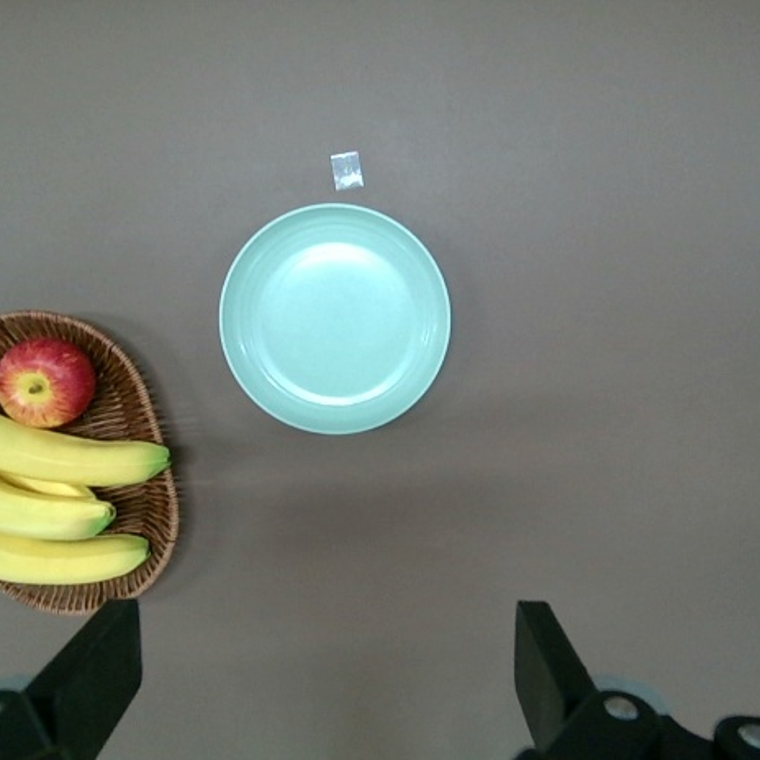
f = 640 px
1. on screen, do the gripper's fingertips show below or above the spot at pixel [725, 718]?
above
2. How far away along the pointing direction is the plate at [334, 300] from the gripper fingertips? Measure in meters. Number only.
0.404
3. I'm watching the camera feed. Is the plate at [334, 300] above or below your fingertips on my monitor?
above
